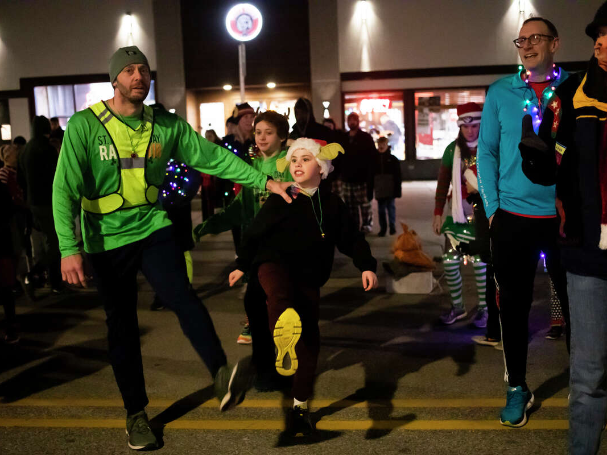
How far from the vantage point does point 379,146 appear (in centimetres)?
1391

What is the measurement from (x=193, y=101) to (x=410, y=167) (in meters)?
8.87

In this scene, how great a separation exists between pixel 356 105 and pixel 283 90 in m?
3.02

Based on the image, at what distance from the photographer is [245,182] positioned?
4.59 m

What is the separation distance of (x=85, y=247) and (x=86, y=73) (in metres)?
26.7

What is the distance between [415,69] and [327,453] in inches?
982

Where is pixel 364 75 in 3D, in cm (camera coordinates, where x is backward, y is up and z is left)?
(-2777, 566, -227)

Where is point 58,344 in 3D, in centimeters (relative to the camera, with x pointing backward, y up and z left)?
(-670, -105, 220)

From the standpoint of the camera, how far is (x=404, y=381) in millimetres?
5332

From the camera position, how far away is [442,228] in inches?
271

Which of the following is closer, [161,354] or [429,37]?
[161,354]

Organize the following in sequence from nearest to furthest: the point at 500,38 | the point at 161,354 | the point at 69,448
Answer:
the point at 69,448 < the point at 161,354 < the point at 500,38

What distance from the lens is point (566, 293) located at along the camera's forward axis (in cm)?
460

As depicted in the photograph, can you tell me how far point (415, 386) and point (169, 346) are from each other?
2354mm

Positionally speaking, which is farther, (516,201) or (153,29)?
(153,29)

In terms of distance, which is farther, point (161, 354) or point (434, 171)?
point (434, 171)

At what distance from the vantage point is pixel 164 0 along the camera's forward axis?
28.2m

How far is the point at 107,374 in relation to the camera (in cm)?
577

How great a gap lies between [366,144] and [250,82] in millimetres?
16021

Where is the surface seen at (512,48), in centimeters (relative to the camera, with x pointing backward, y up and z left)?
(-2738, 662, -772)

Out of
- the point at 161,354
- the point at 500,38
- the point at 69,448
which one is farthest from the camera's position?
the point at 500,38

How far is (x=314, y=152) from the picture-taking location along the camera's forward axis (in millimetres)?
4636

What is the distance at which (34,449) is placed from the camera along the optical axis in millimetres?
4314
